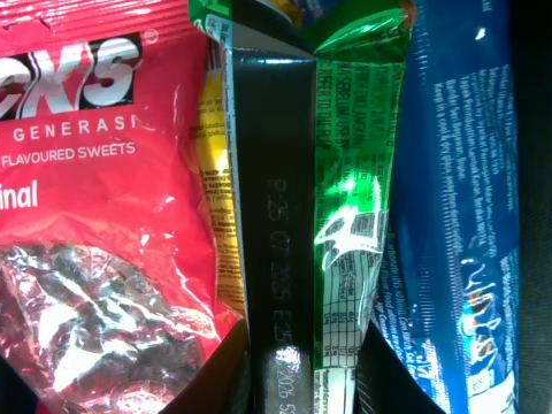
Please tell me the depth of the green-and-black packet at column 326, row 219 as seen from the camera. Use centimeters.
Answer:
about 6.6 centimeters
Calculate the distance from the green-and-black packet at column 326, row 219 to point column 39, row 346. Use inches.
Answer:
about 4.4 inches
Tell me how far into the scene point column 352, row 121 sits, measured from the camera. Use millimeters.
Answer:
about 61 millimeters
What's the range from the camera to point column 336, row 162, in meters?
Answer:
about 0.063 meters
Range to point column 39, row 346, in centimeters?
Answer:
about 12.5 centimeters
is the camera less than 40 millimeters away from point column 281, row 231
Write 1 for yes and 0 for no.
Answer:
0
